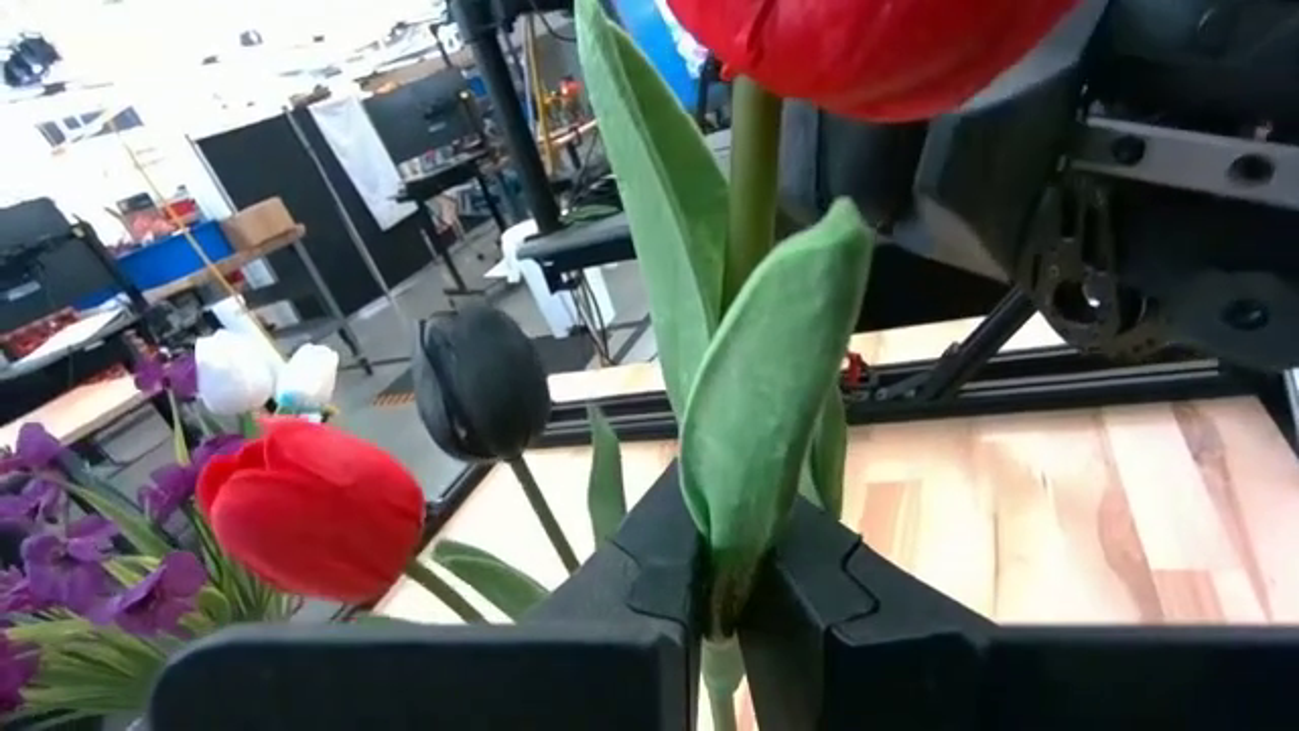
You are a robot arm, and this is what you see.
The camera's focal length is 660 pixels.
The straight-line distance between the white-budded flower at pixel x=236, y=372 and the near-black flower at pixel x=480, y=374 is 24.8 centimetres.
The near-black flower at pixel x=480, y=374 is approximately 3.5 centimetres in width.
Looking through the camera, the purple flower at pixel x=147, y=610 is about 23.1 centimetres away.
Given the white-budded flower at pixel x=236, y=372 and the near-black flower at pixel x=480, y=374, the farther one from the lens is the white-budded flower.
